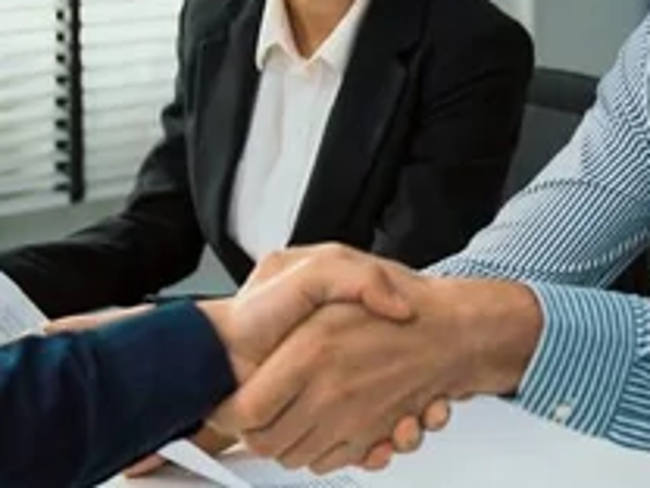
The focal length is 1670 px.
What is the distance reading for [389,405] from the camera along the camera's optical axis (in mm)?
1180

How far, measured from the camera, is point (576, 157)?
1633mm

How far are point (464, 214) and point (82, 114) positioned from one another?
1.30 m

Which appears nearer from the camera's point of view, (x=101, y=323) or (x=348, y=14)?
(x=101, y=323)

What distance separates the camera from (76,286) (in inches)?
79.1

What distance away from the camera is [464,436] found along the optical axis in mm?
1329

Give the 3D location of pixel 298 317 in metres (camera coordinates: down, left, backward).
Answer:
(0.05, 0.02, -1.19)

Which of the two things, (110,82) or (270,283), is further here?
(110,82)

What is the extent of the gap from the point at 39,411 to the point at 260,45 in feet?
4.02

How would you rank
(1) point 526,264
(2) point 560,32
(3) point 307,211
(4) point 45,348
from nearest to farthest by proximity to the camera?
(4) point 45,348
(1) point 526,264
(3) point 307,211
(2) point 560,32

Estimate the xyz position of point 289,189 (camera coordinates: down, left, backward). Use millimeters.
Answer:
(-71, 46, -2147)

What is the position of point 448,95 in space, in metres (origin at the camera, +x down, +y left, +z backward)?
(-0.19, -0.15, -2.07)

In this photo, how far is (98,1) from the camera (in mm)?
3148

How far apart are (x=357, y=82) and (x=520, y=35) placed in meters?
0.22

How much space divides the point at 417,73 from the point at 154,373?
1116 millimetres

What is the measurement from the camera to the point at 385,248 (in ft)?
6.66

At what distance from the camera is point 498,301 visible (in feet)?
3.93

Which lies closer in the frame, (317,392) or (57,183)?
(317,392)

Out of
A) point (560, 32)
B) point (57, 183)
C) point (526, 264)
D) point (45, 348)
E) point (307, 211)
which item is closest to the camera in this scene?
point (45, 348)

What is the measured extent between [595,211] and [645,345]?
43 centimetres

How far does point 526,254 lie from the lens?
1558 millimetres

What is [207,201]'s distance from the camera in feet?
7.12

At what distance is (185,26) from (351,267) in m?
1.12
